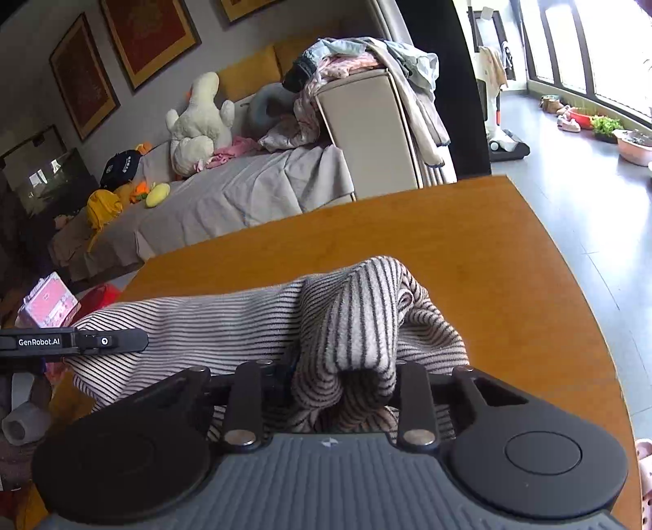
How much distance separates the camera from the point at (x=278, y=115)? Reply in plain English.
Roughly 1.333 metres from the viewpoint.
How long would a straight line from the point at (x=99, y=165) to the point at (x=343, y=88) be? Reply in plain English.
Around 2.486 metres.
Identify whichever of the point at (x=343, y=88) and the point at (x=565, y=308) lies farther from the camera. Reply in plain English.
The point at (x=343, y=88) is the more distant one.
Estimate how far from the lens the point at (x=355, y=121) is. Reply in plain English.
0.830 metres from the camera.
